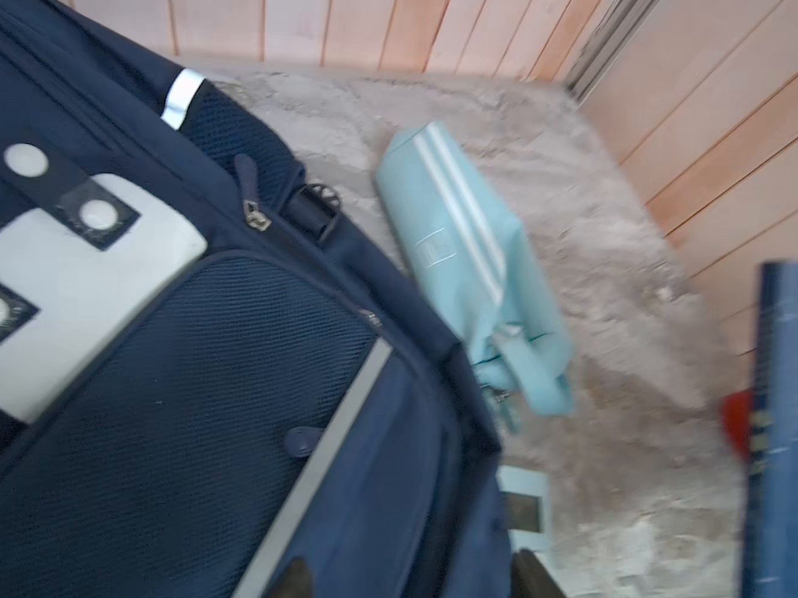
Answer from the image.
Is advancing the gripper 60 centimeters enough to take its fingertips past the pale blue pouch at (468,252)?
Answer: yes
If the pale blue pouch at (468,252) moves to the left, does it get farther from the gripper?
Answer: no
